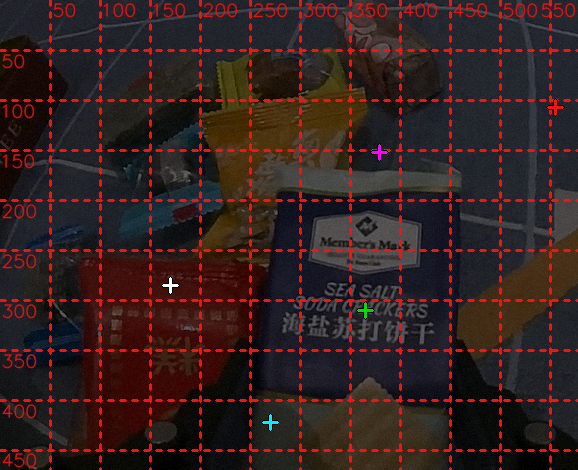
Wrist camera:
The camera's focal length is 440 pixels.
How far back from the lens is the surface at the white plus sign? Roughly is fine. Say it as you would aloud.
Thirteen centimetres.
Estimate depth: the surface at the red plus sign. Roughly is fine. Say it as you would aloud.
Sixteen centimetres.
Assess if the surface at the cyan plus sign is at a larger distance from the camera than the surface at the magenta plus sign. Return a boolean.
False
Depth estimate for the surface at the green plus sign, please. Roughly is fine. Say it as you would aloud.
Eleven centimetres.
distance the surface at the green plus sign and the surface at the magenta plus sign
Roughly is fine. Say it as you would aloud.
Nine centimetres.
